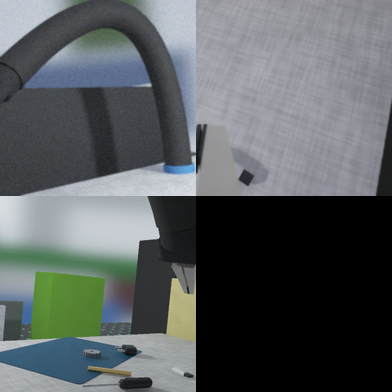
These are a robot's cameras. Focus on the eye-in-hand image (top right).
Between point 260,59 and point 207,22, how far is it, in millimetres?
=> Approximately 88 millimetres
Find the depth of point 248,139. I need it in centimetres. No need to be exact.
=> Approximately 24 centimetres
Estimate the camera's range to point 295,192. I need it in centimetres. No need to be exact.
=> Approximately 24 centimetres
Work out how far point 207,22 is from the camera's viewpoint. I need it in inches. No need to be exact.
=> Approximately 11 inches
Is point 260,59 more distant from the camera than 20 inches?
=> Nope
